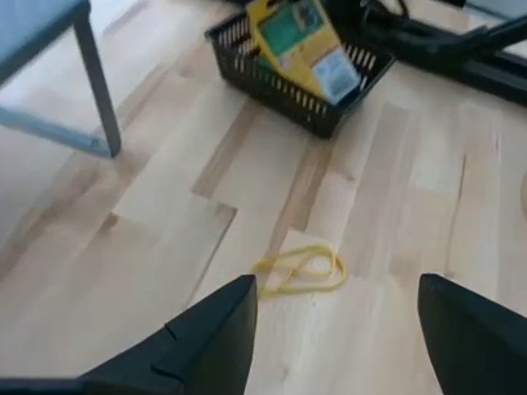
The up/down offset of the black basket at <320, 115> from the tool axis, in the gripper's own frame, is 0.4 inches up.
